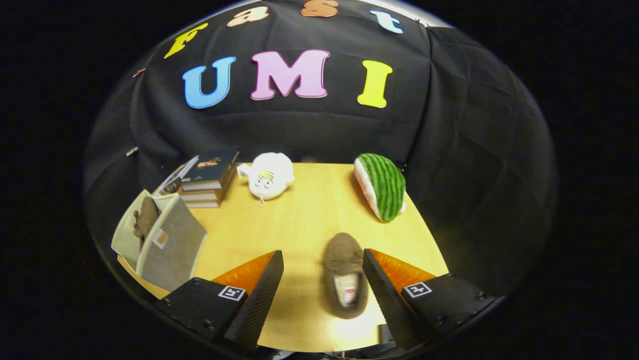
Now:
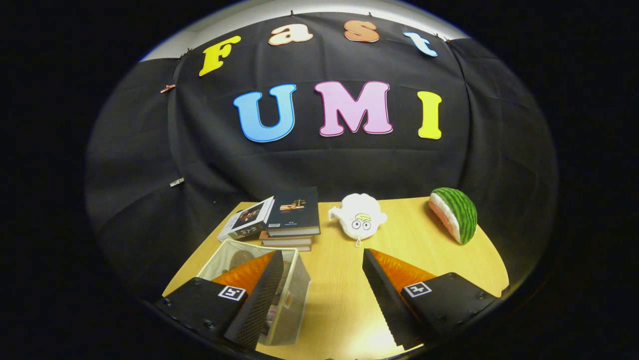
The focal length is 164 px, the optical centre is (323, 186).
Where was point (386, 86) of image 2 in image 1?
[326, 54]
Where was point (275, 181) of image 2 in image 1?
[209, 144]
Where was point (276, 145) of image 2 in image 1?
[213, 110]
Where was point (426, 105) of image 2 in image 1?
[371, 73]
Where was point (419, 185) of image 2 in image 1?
[355, 154]
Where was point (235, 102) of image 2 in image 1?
[184, 76]
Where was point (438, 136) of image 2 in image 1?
[382, 105]
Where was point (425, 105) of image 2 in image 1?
[369, 73]
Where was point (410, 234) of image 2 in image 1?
[320, 199]
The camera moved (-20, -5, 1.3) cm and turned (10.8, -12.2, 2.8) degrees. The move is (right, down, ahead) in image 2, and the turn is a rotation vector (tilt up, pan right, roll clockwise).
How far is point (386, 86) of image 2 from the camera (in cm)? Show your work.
Same point in image 1: (326, 54)
Lens distortion: too large to triangulate
Estimated depth ≈ 61.0 cm
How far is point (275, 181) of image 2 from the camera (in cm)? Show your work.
Same point in image 1: (209, 144)
Lens distortion: too large to triangulate
Estimated depth ≈ 84.6 cm
